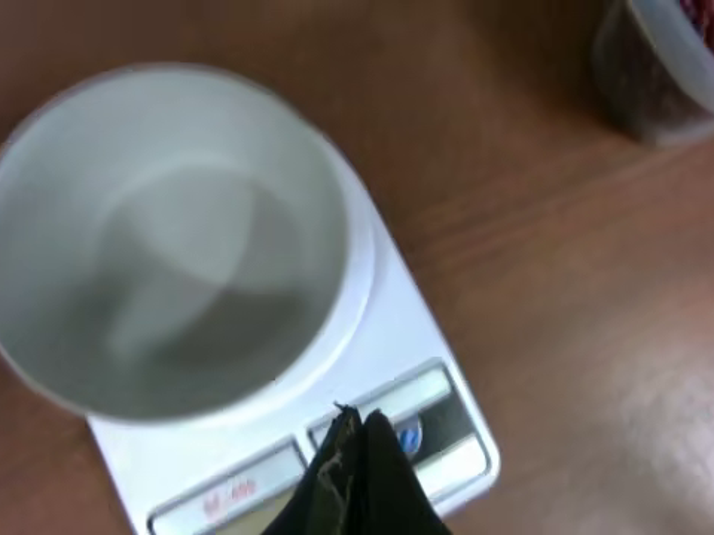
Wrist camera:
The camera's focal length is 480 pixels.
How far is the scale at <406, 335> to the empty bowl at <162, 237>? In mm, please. 115
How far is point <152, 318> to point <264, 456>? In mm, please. 75
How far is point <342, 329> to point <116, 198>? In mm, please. 109
